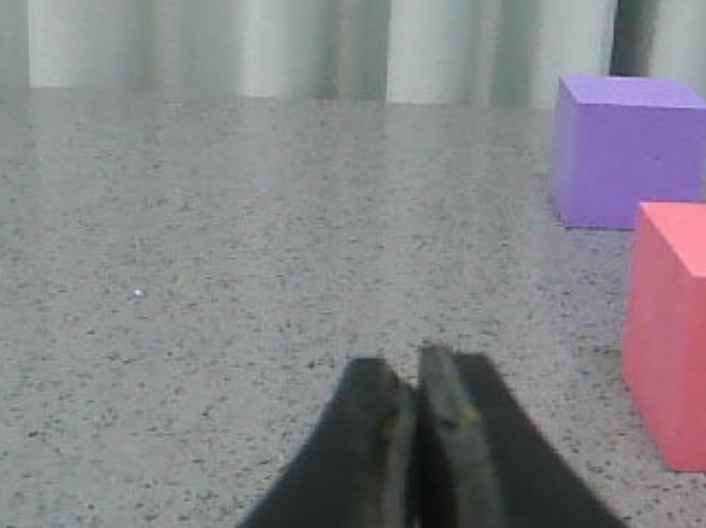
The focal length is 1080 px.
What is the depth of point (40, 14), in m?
0.67
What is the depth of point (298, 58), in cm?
69.2
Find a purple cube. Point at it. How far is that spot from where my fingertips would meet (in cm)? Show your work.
Where the fingertips would meet: at (409, 495), depth: about 11.6 cm
Purple cube: at (627, 133), depth: about 47.8 cm
Ahead = object depth - fingertip depth = 47.8 - 11.6 = 36.2 cm
Right of the fingertips: about 9.5 cm
Down from the fingertips: about -5.7 cm
Distance = sqrt(ahead^2 + right^2 + down^2) = sqrt(36.2^2 + 9.5^2 + (-5.7)^2) = 37.9 cm
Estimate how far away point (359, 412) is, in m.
0.10
